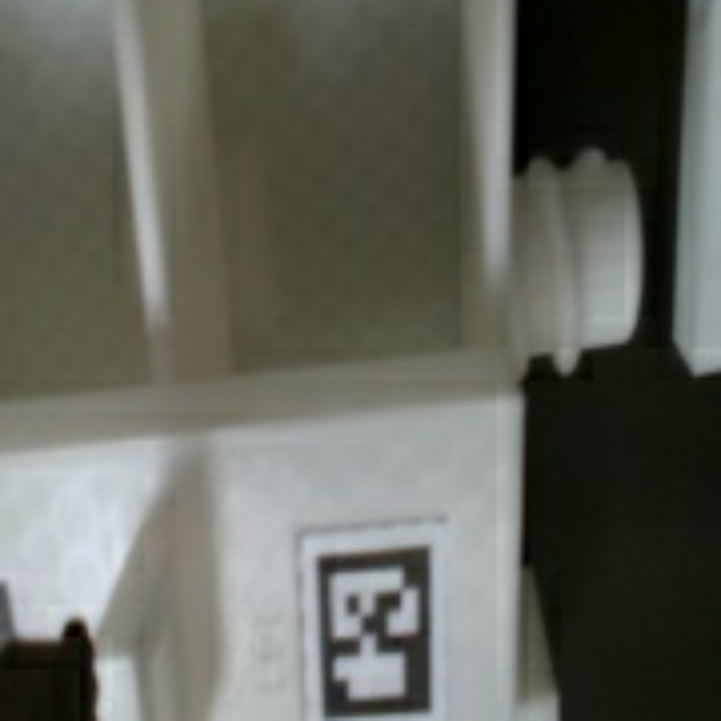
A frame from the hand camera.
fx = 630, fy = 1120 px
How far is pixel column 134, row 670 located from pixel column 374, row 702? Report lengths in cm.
approx 4.3 cm
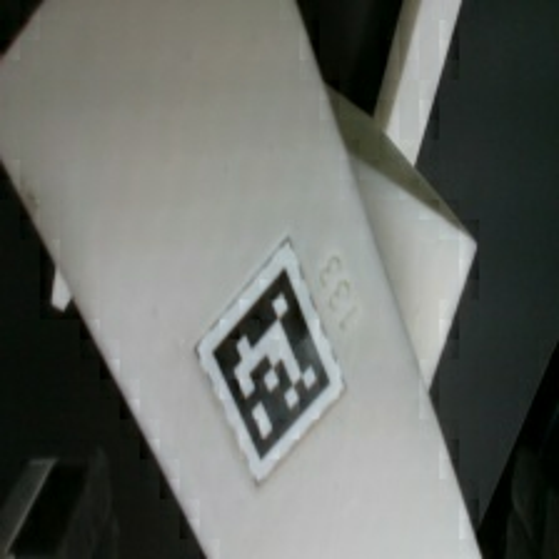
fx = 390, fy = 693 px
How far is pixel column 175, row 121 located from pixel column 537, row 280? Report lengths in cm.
approx 28.6 cm
